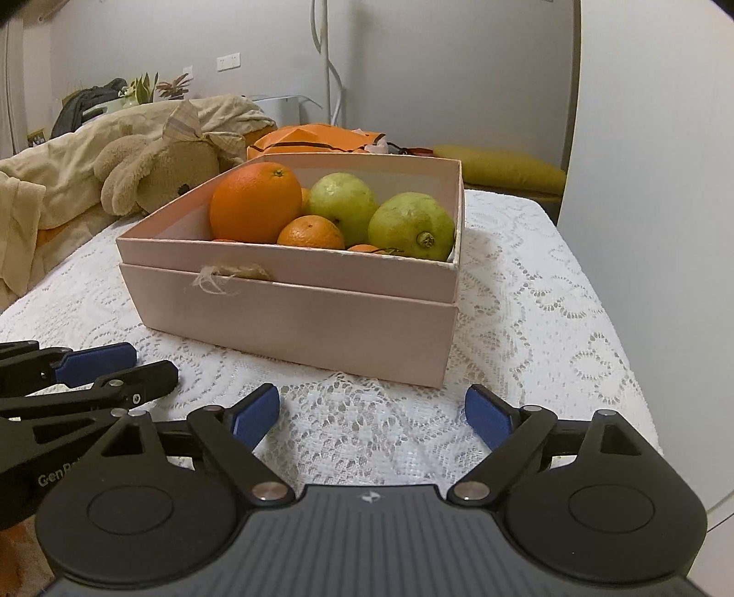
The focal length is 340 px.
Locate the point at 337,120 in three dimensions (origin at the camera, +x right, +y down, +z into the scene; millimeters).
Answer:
(-185, -1010, 1642)

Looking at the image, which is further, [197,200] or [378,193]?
[378,193]

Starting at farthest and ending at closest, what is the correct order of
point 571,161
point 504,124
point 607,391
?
point 504,124, point 571,161, point 607,391

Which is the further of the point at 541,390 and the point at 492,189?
the point at 492,189

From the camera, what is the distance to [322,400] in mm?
155

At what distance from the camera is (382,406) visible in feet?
0.497

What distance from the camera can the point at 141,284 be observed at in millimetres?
171

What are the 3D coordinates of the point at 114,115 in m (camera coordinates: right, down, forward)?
(-0.457, -0.342, 0.405)

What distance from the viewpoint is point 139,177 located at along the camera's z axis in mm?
297

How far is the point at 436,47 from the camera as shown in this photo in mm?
1353

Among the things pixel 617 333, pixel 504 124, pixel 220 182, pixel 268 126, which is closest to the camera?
pixel 220 182

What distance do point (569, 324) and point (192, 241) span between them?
0.223 m

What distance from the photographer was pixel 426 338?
14.2 cm

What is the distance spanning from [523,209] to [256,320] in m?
0.332

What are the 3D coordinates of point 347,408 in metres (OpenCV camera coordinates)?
(-0.011, 0.046, 0.150)

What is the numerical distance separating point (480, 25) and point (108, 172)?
1.782m

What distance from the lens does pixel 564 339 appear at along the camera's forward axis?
0.185m

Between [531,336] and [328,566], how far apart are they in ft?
0.597

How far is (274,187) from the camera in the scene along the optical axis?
0.224 m

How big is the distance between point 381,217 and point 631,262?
20.20 inches

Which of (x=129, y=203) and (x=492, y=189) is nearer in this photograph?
(x=129, y=203)

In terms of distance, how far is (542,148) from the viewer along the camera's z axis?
1.561m

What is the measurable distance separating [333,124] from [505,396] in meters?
1.803
